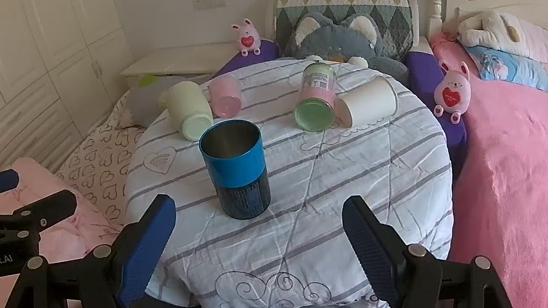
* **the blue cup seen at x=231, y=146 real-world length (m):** 0.121
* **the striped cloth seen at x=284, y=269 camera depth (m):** 0.249
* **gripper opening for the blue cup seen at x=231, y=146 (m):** 0.060
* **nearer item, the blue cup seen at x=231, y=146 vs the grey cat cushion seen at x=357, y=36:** blue cup
